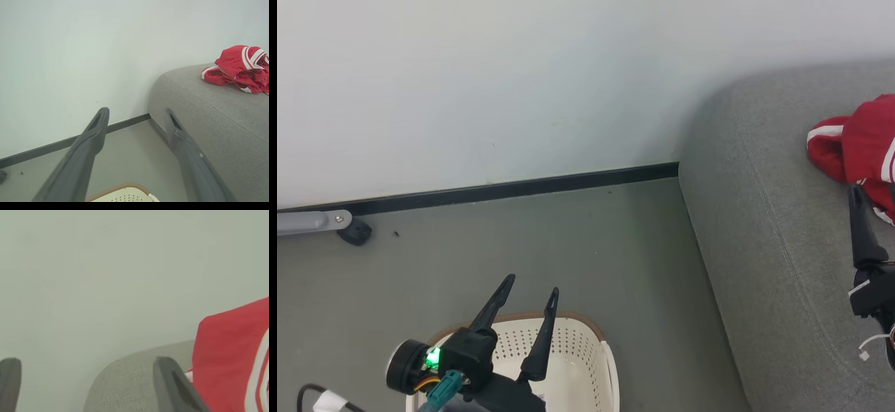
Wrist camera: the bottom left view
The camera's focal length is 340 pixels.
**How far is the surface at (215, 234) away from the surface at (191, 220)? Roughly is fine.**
4 centimeters

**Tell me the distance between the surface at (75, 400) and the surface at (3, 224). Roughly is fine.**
31 centimeters

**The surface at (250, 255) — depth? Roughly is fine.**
53 centimeters

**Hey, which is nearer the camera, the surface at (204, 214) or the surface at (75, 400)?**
the surface at (204, 214)

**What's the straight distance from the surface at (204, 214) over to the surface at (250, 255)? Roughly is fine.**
10 centimeters

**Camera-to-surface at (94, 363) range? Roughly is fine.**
56 centimeters

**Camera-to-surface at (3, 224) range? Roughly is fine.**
46 centimeters

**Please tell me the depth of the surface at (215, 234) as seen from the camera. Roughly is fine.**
51 centimeters

